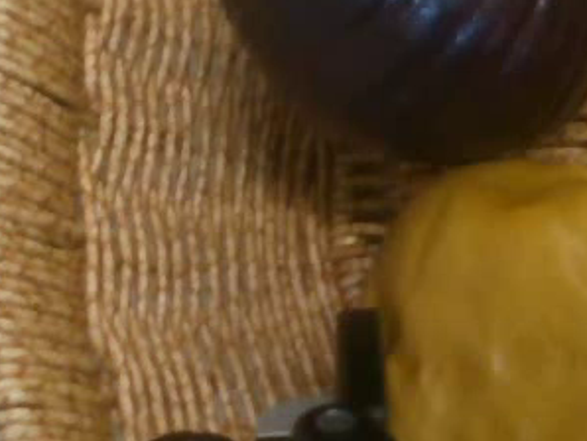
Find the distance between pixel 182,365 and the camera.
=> ~21.6cm.
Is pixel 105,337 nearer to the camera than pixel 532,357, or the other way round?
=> Pixel 532,357.
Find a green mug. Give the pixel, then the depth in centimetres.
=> Not in view.
